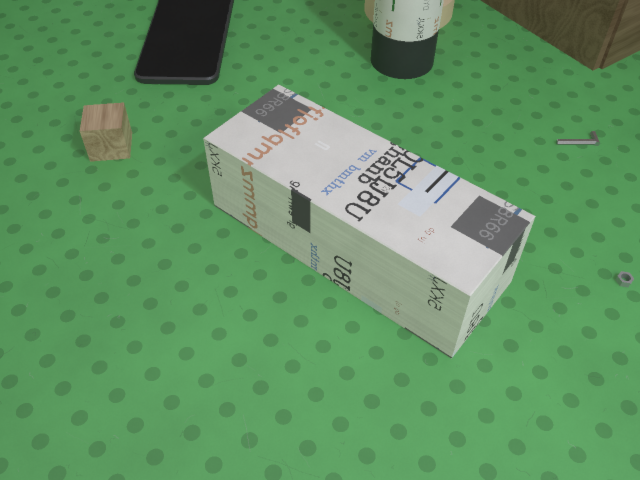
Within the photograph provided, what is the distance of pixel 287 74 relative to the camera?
2.033 feet

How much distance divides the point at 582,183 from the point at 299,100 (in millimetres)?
234

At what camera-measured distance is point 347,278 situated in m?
0.45

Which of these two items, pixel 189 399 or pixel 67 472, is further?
pixel 189 399

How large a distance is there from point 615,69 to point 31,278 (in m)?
0.54

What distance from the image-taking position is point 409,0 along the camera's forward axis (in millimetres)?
556

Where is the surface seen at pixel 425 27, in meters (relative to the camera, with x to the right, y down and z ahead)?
(0.092, -0.185, 0.578)

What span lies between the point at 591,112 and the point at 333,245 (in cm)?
30.0

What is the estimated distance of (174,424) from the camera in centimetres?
39.4

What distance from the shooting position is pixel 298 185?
16.81 inches

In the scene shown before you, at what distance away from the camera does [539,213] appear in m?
0.51

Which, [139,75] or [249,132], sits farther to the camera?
[139,75]

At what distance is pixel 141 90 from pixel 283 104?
186 millimetres

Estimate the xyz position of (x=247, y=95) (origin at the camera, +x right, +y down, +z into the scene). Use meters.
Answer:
(-0.065, -0.130, 0.599)

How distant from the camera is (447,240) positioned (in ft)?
1.30

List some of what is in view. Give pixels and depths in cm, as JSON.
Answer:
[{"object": "block", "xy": [106, 131], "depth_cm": 52.1}, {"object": "hex key", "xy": [580, 141], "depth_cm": 55.5}]

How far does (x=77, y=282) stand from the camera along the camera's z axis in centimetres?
46.2
